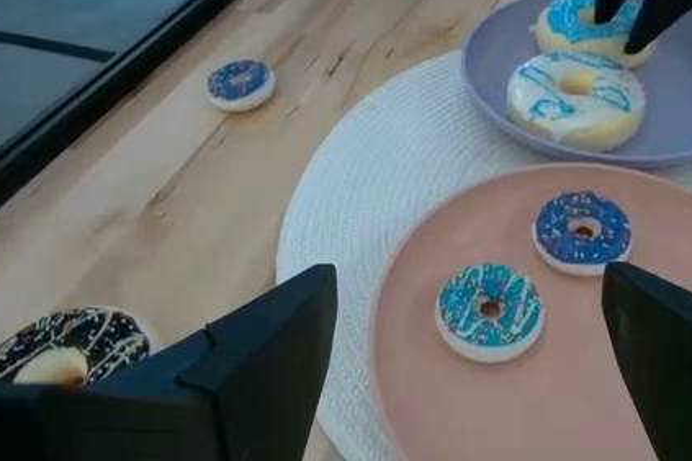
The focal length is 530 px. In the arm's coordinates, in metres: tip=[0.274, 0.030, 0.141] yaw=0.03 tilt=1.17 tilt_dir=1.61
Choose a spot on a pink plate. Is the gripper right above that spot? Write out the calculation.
Pink plate: at (594, 398)
Spot straight below the gripper: below the picture
Offset right in the picture ≈ 0.056 m
Offset up in the picture ≈ 0.038 m
Picture right, in the arm's axes = (cos(yaw), sin(yaw)) = (cos(0.03), sin(0.03)) = (1.000, 0.030)
Picture up, in the arm's axes = (-sin(yaw), cos(yaw)) = (-0.030, 1.000)
Move = offset right * picture right + offset up * picture up = 0.056 * (1.000, 0.030) + 0.038 * (-0.030, 1.000) = (0.055, 0.040) m
New position = tip + move = (0.274, 0.030) + (0.055, 0.040) = (0.329, 0.070) m
Length of the move = sqrt(0.055^2 + 0.040^2) = 0.068 m
Lined up (within 0.02 m)? 0.068 >= 0.02, so no
